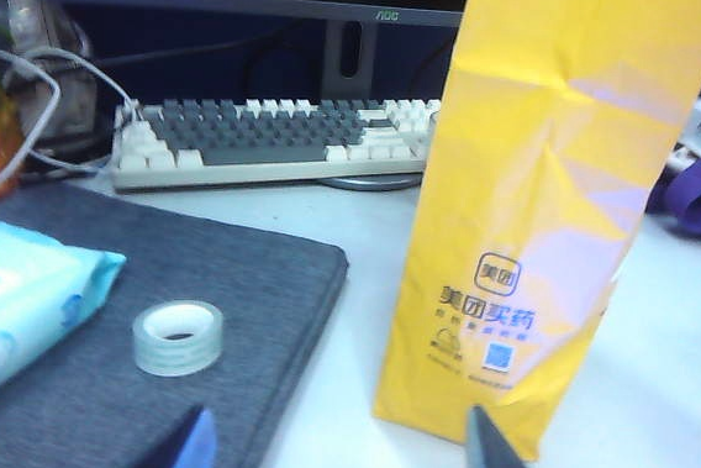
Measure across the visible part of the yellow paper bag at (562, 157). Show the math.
Actual size ≈ 9.5 cm
Edges: (440, 114), (650, 189)
Apparent size = sqrt((650 - 440)^2 + (189 - 114)^2) = 223 px
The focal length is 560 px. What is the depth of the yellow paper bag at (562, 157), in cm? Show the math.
Depth = focal length * actual size / apparent size = 560 * 9.5 / 223 = 23.9 cm
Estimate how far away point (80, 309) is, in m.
0.322
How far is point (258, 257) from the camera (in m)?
0.415
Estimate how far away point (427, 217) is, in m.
0.273
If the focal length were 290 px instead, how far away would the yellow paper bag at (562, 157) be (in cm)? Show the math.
Depth = focal length * actual size / apparent size = 290 * 9.5 / 223 = 12.4 cm
